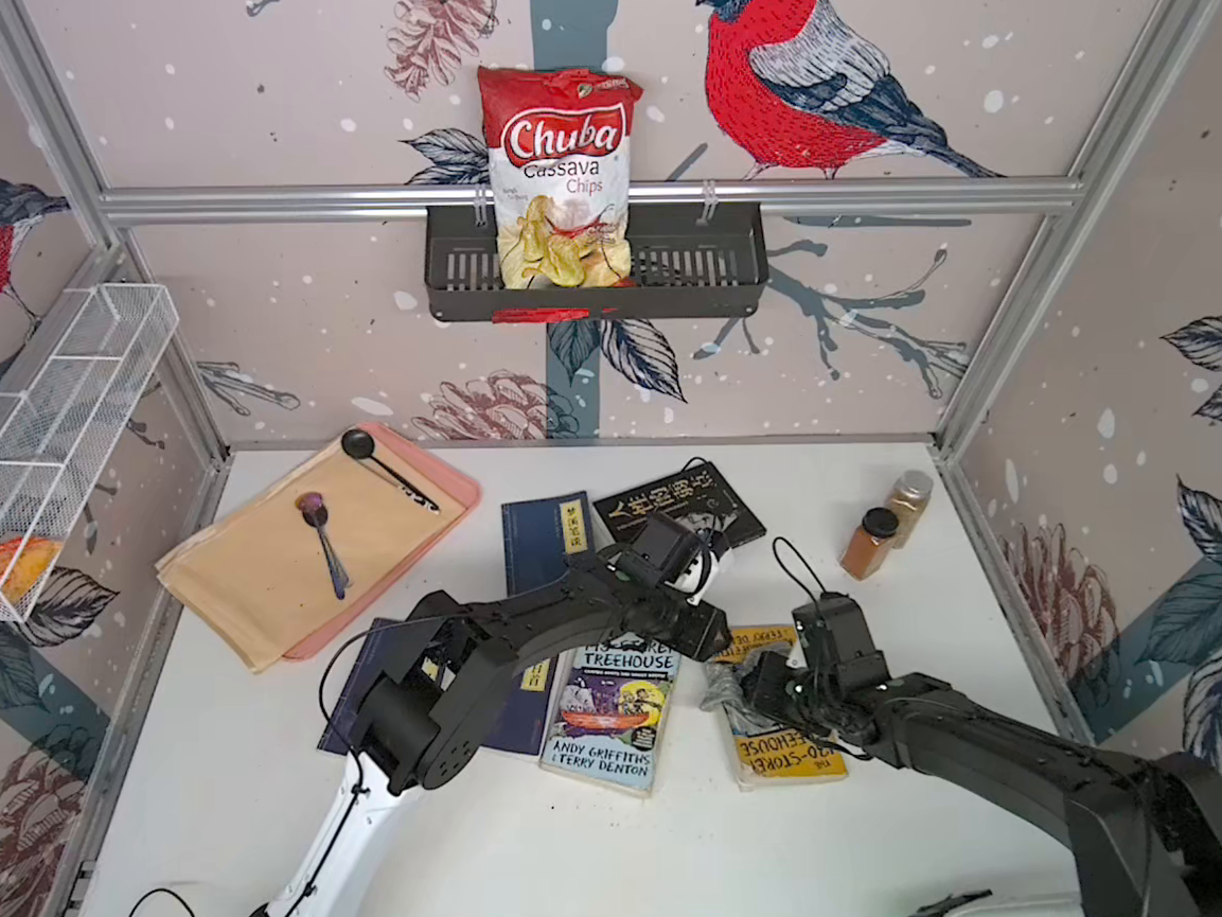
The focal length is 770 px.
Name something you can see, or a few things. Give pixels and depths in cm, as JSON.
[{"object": "brown spice jar", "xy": [867, 547], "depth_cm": 101.7}, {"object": "iridescent purple spoon", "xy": [314, 509], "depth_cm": 113.6}, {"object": "black spoon", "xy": [358, 444], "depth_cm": 121.4}, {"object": "red cassava chips bag", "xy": [565, 178], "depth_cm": 83.1}, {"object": "tan spice jar", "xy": [907, 496], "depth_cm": 103.0}]
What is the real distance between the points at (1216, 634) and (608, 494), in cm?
70.5
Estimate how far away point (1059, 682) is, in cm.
101.9
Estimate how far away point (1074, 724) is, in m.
0.982
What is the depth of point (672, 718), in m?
0.922
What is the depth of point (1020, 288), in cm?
104.6
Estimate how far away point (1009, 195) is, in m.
0.971
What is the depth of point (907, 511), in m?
1.042
